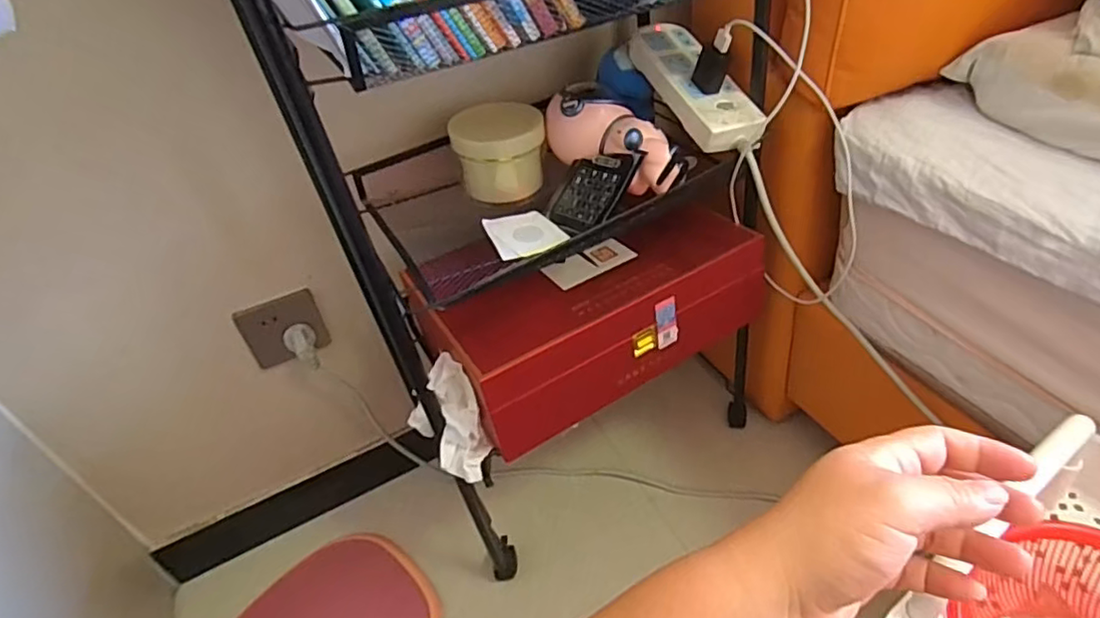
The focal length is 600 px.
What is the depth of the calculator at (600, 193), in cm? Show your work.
Edge pixels: (620, 153), (571, 236)
Actual span ≈ 9.8 cm
Span in the image = sqrt((620 - 571)^2 + (236 - 153)^2) = 96 px
Depth = focal length * actual span / span in the image = 600 * 9.8 / 96 = 61.2 cm
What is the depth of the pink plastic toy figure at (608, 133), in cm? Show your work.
Edge pixels: (549, 102), (681, 182)
Actual span ≈ 16.6 cm
Span in the image = sqrt((681 - 549)^2 + (182 - 102)^2) = 154 px
Depth = focal length * actual span / span in the image = 600 * 16.6 / 154 = 64.7 cm
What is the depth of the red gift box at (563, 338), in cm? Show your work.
Edge pixels: (422, 336), (764, 254)
Actual span ≈ 38.3 cm
Span in the image = sqrt((764 - 422)^2 + (336 - 254)^2) = 352 px
Depth = focal length * actual span / span in the image = 600 * 38.3 / 352 = 65.3 cm
